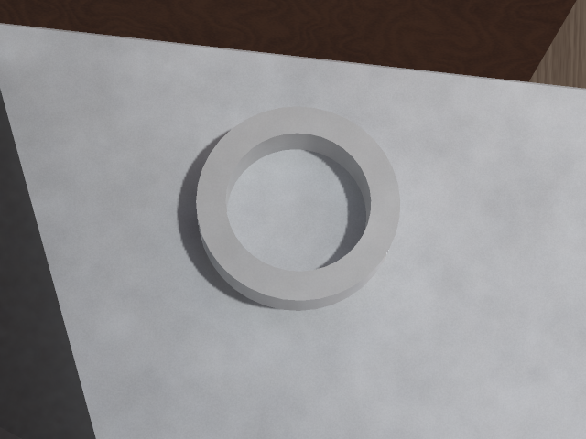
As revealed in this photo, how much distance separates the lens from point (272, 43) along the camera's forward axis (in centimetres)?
108.2

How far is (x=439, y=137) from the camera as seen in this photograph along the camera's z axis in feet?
2.01

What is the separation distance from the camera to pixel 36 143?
603 millimetres

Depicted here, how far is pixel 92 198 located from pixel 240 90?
4.03 inches

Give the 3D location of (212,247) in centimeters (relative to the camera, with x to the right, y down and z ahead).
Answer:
(-4.1, 1.4, 56.4)

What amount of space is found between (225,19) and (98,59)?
17.31 inches

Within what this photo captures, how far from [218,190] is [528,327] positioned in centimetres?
18.0

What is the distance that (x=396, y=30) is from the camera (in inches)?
40.54

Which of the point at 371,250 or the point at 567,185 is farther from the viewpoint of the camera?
the point at 567,185

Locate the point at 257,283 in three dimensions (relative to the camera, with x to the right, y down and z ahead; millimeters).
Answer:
(-18, 32, 559)

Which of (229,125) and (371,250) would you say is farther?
(229,125)

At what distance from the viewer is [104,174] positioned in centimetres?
59.9

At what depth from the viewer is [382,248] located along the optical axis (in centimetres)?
56.7

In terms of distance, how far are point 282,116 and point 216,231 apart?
7.3 cm

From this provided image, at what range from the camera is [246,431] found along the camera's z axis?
56.1 cm

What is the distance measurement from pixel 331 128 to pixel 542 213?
0.412 feet

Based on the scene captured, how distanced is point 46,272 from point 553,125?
0.950 feet

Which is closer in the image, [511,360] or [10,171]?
[10,171]

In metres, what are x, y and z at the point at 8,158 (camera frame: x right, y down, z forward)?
(-0.141, -0.030, 0.545)

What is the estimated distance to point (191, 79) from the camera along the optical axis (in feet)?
2.03

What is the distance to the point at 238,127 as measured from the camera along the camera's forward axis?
1.917ft
